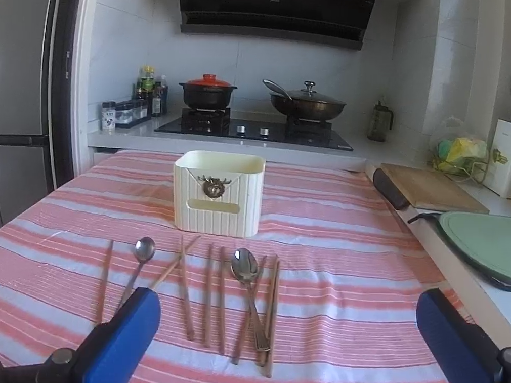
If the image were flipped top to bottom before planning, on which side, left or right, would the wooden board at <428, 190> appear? right
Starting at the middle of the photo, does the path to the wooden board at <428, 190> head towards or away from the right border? towards
